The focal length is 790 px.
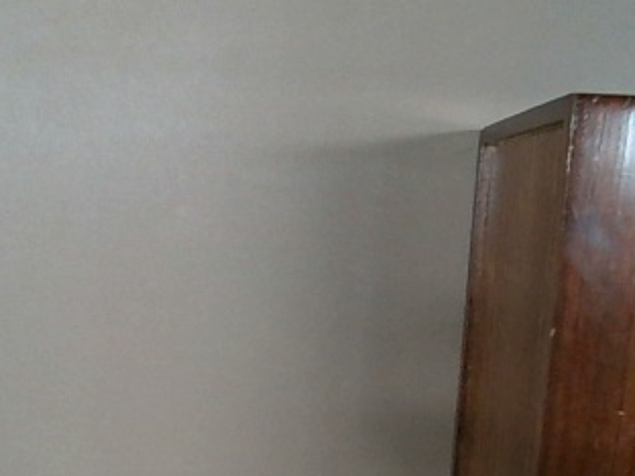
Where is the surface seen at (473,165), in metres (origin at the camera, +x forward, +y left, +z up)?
(0.593, -0.113, 0.052)

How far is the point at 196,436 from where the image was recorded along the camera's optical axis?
0.601 meters

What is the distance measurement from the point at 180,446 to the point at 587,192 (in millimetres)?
369

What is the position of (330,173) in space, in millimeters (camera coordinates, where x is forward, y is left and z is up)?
(593, -9, 47)

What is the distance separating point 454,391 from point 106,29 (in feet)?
1.233

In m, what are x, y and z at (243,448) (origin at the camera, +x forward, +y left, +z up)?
(0.602, 0.058, -0.164)

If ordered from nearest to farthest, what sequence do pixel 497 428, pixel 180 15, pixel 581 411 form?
pixel 581 411, pixel 497 428, pixel 180 15

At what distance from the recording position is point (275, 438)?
601 millimetres

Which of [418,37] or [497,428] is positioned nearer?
[497,428]

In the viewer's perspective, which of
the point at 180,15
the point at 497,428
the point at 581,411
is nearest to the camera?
the point at 581,411

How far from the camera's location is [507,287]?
48.0 cm

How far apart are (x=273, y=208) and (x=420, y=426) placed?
7.88 inches

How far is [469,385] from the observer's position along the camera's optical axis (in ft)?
1.854

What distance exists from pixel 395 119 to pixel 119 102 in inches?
8.09

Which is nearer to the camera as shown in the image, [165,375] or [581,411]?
[581,411]

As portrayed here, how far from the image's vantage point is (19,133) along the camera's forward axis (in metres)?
0.590

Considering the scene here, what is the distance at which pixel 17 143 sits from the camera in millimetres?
591

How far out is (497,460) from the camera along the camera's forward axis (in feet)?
1.536

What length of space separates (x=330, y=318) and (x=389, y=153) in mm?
130

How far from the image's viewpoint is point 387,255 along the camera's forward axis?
59.6cm

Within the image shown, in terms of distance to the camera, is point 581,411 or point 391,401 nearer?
point 581,411

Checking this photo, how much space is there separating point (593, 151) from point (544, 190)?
0.136ft

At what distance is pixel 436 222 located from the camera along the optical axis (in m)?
0.595
